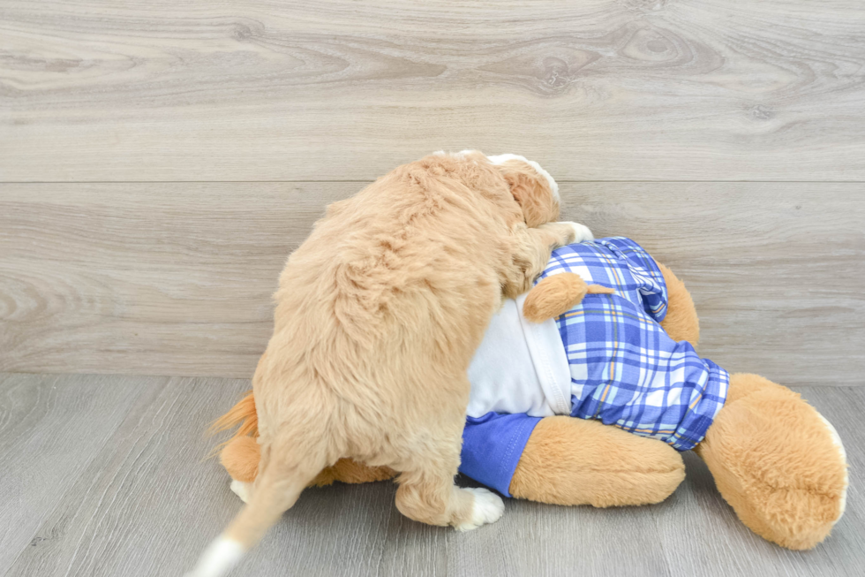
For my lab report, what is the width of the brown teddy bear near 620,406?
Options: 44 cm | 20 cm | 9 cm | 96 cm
20 cm
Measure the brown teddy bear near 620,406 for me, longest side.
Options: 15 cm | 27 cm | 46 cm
46 cm
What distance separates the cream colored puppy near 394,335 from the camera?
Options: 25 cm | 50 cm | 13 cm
50 cm
